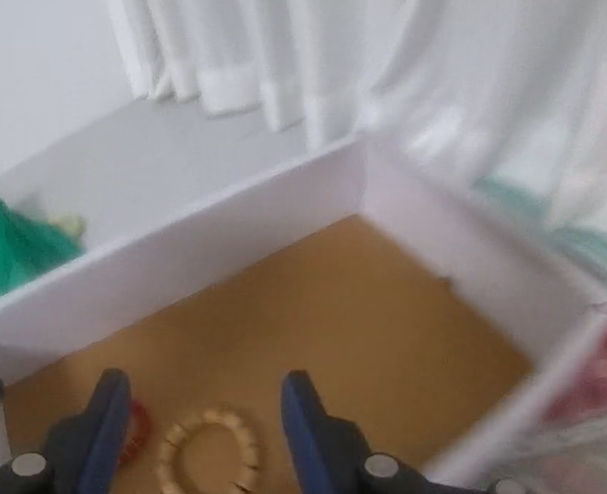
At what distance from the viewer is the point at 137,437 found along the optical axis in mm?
319

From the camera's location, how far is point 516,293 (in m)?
0.342

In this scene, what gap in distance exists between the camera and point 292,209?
0.450 metres

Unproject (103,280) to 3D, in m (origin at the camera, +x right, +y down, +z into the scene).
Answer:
(-0.175, 0.029, 0.364)

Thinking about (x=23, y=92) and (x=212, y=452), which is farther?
(x=23, y=92)

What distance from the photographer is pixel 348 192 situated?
0.482 m

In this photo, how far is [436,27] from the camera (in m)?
0.429

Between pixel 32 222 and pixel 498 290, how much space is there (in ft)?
1.922

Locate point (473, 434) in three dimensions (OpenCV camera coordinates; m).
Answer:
(0.137, 0.139, 0.307)

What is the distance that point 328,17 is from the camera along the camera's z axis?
506 millimetres

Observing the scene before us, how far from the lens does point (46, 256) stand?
48.5 centimetres

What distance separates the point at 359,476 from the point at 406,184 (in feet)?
1.202

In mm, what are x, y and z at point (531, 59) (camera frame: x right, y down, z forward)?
(236, -181, 375)

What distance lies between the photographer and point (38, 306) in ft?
1.105

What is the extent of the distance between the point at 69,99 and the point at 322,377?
780 mm

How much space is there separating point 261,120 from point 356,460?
705 mm

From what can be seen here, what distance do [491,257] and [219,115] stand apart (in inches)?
22.70

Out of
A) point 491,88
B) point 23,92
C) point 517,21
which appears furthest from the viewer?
point 23,92

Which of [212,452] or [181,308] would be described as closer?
[212,452]

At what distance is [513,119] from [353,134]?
0.182 meters

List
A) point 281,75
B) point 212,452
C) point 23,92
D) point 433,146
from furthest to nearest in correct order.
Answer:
1. point 23,92
2. point 281,75
3. point 433,146
4. point 212,452

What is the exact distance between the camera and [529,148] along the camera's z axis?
451 millimetres

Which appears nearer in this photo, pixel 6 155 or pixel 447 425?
pixel 447 425
